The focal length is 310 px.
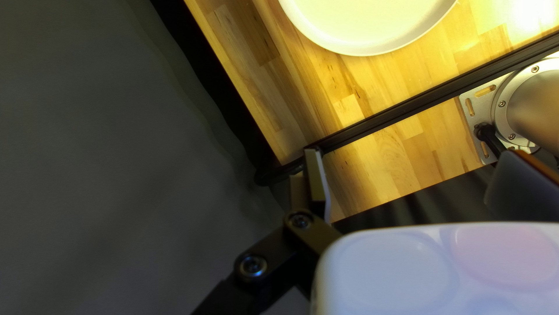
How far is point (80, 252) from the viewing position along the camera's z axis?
0.276 metres

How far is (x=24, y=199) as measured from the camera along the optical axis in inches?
9.98

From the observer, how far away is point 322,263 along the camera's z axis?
2.94 inches

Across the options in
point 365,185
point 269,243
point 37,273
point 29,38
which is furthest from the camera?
point 365,185

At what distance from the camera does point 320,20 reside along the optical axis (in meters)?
0.419

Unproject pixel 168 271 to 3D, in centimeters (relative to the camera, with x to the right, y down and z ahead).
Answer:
(-12.4, 12.0, 35.2)

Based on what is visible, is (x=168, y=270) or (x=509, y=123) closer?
(x=168, y=270)

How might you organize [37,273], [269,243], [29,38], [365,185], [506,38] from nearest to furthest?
[269,243] < [37,273] < [29,38] < [506,38] < [365,185]

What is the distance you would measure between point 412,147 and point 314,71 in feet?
0.643

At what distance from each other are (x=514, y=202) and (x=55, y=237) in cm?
32.1

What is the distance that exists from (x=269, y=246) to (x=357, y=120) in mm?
411

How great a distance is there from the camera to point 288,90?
46.7cm

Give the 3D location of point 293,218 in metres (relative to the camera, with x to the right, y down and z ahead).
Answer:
(0.005, 0.018, 0.104)

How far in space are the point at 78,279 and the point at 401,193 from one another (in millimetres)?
462

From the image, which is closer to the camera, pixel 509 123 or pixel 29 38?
pixel 29 38

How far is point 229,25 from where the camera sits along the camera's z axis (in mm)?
436

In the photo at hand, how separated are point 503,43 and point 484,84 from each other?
0.178 ft

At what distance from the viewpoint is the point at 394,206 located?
1.749 ft

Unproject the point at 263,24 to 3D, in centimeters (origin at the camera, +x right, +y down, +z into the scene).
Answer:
(-1.9, -19.7, 43.1)

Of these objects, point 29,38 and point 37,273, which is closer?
point 37,273

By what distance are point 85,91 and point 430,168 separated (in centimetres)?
49.6

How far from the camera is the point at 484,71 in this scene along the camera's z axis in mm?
427

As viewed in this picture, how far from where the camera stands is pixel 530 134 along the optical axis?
0.404m
